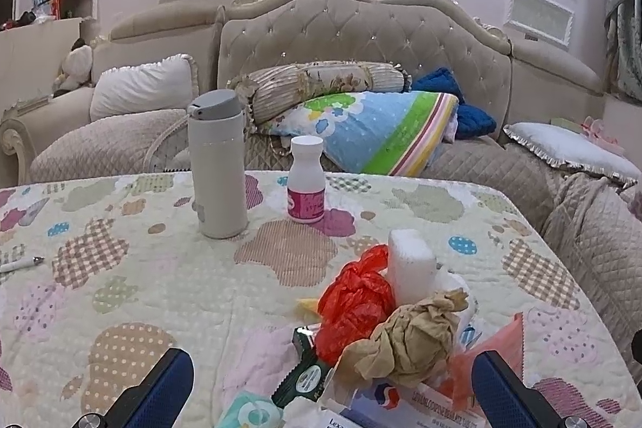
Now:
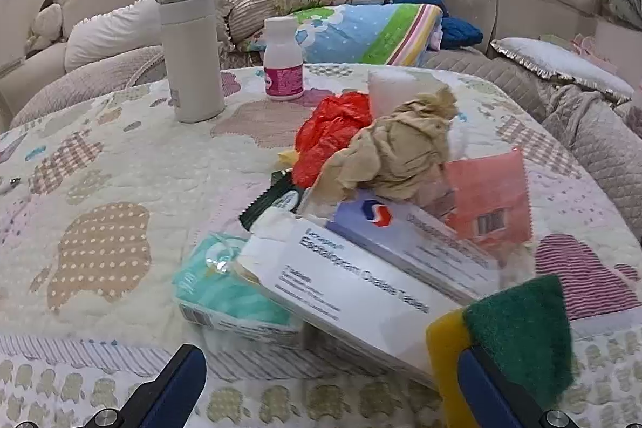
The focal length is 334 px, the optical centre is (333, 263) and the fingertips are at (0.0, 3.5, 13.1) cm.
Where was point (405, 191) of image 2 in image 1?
[413, 380]
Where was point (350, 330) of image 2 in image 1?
out of view
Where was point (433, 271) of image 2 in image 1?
out of view
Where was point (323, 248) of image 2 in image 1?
out of view
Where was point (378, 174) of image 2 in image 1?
[392, 371]
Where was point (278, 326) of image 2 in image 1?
out of view
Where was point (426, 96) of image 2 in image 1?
[441, 301]
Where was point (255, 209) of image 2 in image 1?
[285, 387]
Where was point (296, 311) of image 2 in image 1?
out of view
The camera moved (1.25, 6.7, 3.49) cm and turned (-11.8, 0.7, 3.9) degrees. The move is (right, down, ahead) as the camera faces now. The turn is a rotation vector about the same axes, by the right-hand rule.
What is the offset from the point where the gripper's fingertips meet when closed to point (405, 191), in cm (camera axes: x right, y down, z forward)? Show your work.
In image 1: (413, 380)
Lens distortion: too large to triangulate
Depth by eye ≈ 17.2 cm
Right of the camera ≈ 3.9 cm
Down from the camera ≈ -3.8 cm
From the fingertips = (right, down, depth) - fingertips = (3.9, -3.8, 17.2) - (0.0, 3.5, 13.1) = (3.9, -7.3, 4.1) cm
Between the fingers? no
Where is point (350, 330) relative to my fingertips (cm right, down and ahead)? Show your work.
In image 1: out of view, so can't triangulate
Depth by eye ≈ 13.6 cm
Right of the camera = (x - centre x) · depth / focal length = (350 - 333) · 13.6 / 334 = 0.7 cm
Down from the camera = (y - centre y) · depth / focal length = (330 - 263) · 13.6 / 334 = 2.7 cm
From the fingertips = (right, down, depth) - fingertips = (0.7, 2.7, 13.6) - (0.0, 3.5, 13.1) = (0.7, -0.8, 0.5) cm
Between the fingers? maybe
